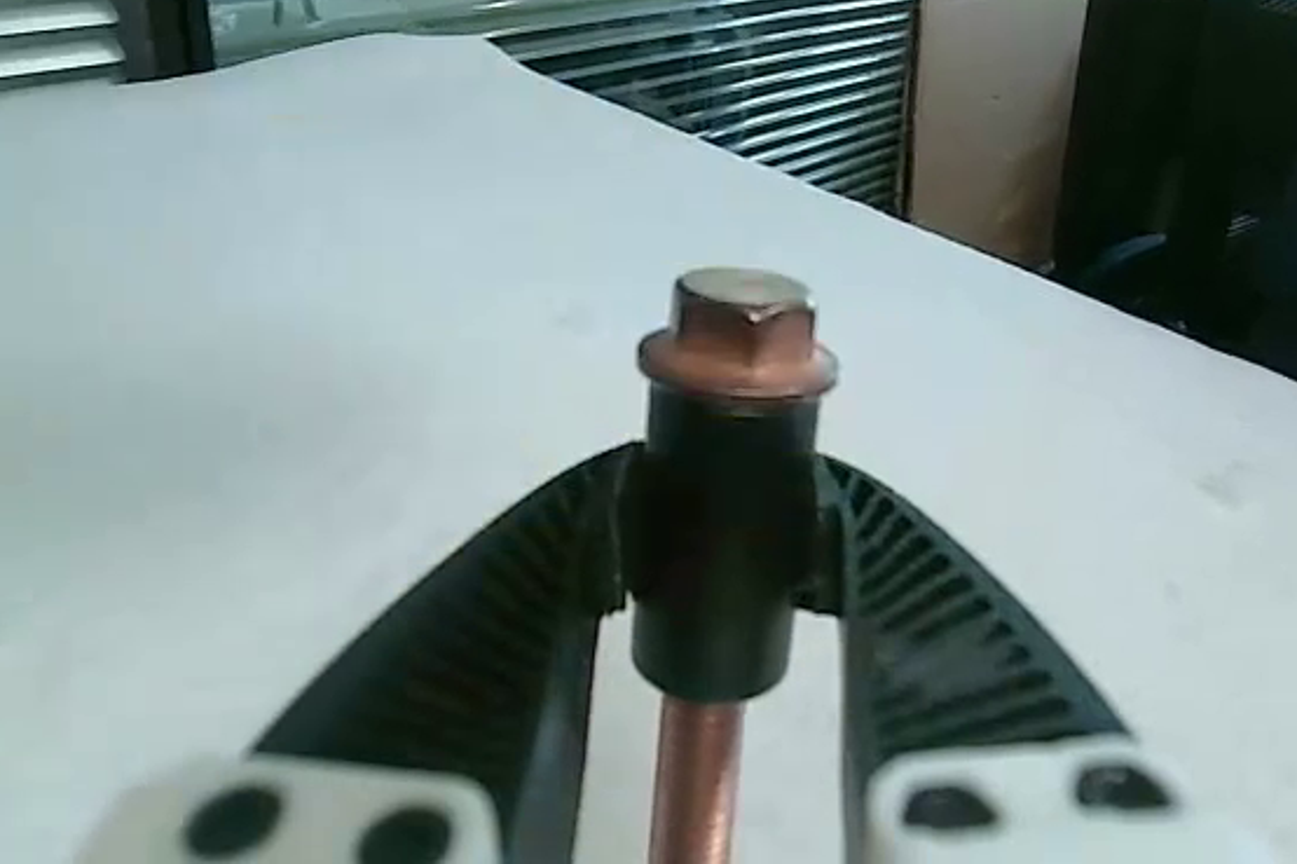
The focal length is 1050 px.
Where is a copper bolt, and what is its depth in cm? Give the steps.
Position in the image: (689, 806)
Opposite edges: (657, 780), (737, 787)
Size in pixels = √((737 - 657)² + (787 - 780)²) = 80 px
Real size ≈ 1.0 cm
Depth = focal length · real size / size in pixels = 1050 · 1.0 / 80 = 13.1 cm
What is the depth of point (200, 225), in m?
0.452
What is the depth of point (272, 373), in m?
0.361
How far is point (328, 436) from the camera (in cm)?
33.3
